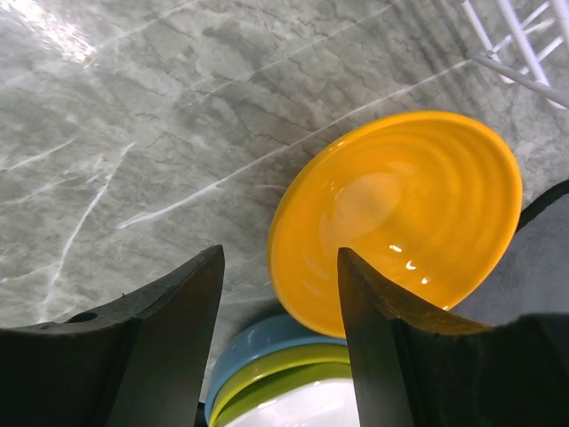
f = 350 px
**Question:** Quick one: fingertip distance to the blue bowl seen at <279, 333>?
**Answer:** 76 millimeters

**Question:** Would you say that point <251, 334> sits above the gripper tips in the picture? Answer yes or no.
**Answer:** No

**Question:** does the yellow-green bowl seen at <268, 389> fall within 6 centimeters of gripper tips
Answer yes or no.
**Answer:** No

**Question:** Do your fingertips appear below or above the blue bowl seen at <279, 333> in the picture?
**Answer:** Above

